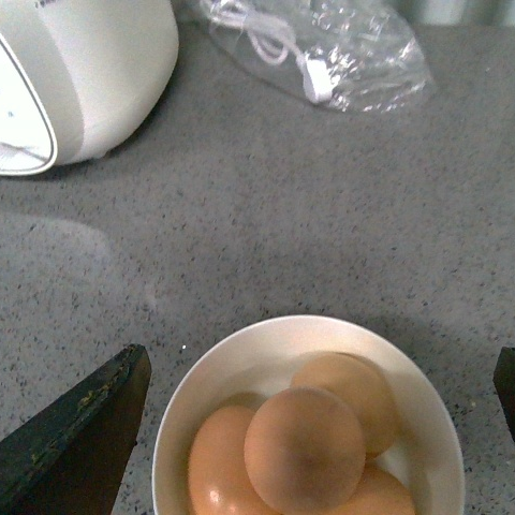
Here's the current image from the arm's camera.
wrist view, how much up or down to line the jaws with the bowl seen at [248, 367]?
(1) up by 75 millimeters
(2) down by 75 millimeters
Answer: 2
